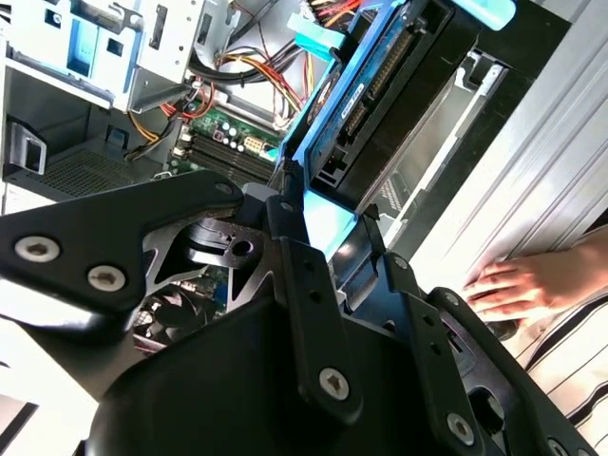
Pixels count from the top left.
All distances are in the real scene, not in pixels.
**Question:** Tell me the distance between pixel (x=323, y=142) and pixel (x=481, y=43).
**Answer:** About 6.0 in.

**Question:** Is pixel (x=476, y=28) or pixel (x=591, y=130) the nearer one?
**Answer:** Pretty sure it's pixel (x=476, y=28).

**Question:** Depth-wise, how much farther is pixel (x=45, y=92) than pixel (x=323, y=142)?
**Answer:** Pixel (x=45, y=92) is 7.4 in farther back.

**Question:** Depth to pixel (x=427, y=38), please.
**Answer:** 5.0 in, roughly.

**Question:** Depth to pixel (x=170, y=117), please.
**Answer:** Around 15.5 in.

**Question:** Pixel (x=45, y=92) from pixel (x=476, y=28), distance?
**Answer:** Roughly 14.7 in in a straight line.

